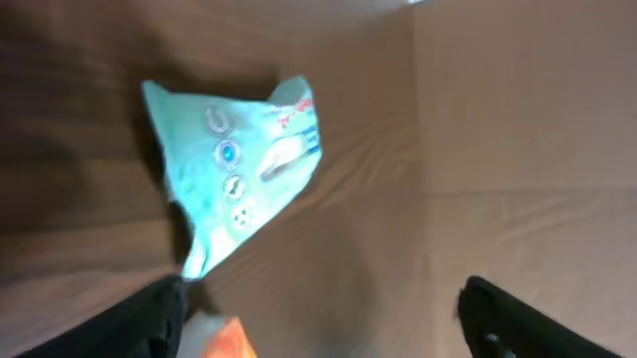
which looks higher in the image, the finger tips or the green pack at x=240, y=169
The green pack at x=240, y=169 is higher in the image.
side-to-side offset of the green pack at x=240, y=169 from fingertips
Probably 3.6 centimetres left.
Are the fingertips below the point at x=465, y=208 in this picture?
Yes.
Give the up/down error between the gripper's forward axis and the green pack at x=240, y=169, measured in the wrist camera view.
Jog 1.1 centimetres up.
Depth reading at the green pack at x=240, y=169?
Roughly 15.0 centimetres.
